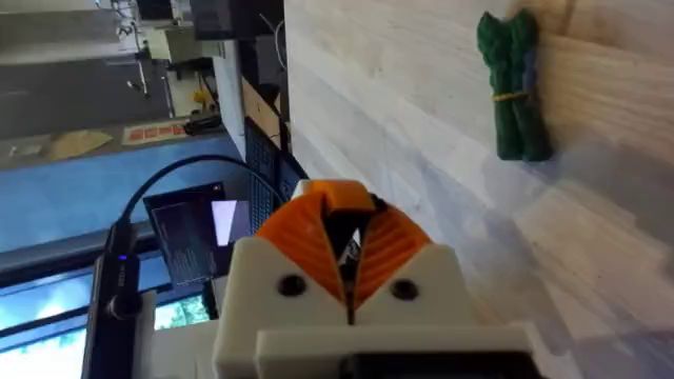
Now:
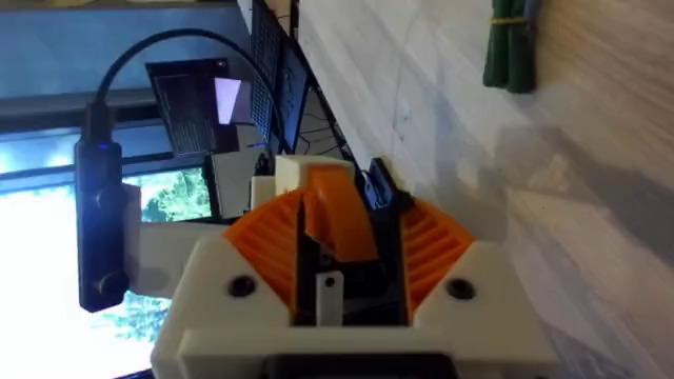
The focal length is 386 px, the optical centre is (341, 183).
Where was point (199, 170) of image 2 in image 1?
[198, 297]
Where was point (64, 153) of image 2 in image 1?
[57, 301]
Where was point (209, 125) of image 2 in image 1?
[207, 249]
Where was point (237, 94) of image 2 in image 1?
[234, 214]
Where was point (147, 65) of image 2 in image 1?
[145, 200]
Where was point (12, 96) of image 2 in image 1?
[8, 250]
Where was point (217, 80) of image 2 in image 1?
[214, 203]
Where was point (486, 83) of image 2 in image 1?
[501, 156]
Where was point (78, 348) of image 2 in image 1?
out of view
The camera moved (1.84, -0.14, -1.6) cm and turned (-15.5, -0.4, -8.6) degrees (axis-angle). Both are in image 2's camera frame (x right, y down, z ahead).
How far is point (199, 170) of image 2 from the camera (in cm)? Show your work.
Match in image 1: (198, 297)
Lens distortion: small
Corrected for the turn = (198, 297) rotated by (15.5, 0.4, 8.6) degrees = (199, 168)
Shift in y = 168 - 170 = -2 px, too small to triangulate
Depth by eye: about 381.6 cm
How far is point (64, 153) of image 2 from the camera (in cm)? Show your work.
Match in image 1: (57, 301)
Lens distortion: small
Corrected for the turn = (57, 301) rotated by (15.5, 0.4, 8.6) degrees = (63, 152)
Shift in x = 63 - 64 = -1 px, too small to triangulate
Depth by eye: about 317.0 cm
